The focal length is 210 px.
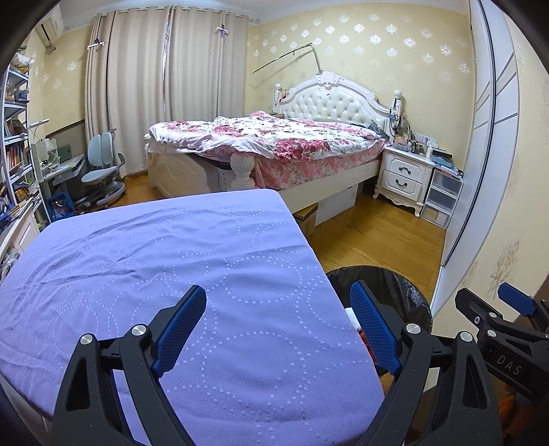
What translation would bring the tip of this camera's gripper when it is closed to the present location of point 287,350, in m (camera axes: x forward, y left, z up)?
(0.060, -0.012, -0.087)

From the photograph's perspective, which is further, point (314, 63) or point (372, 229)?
point (314, 63)

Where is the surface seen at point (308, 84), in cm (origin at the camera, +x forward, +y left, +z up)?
(231.8, -43.8, 197.8)

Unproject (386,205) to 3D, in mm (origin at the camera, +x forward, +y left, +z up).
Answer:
(1868, -1096, 253)

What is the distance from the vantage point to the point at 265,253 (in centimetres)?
31.9

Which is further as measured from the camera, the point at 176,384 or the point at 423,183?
the point at 423,183

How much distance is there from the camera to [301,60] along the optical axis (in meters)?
2.259

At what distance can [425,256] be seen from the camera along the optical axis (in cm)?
122.6

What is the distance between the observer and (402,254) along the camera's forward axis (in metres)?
1.257

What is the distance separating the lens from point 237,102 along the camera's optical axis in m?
2.940

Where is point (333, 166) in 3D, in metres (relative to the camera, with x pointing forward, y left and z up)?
(1.239, -0.361, 0.404)

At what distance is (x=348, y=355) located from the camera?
0.589 feet

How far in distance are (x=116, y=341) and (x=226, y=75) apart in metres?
3.581

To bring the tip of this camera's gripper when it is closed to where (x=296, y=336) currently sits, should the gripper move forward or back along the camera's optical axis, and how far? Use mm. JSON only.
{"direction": "forward", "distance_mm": 73}

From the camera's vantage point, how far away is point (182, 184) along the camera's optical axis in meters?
1.329

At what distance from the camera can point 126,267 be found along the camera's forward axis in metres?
0.275

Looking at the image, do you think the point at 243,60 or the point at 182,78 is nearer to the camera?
the point at 182,78

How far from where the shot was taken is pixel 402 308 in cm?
40.8

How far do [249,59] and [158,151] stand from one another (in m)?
2.600

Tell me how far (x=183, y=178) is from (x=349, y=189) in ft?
4.070

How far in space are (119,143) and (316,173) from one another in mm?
2532

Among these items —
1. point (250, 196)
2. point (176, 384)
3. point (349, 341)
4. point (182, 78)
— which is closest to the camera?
point (176, 384)

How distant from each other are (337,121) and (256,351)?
257.2cm

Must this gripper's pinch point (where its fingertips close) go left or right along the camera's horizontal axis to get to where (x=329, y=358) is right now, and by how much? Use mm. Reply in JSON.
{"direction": "right", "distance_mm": 54}

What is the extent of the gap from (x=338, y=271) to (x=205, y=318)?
0.340 metres

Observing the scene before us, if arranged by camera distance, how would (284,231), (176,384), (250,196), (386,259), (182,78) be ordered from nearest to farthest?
(176,384), (284,231), (250,196), (386,259), (182,78)

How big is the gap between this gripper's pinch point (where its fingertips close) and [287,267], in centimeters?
16.5
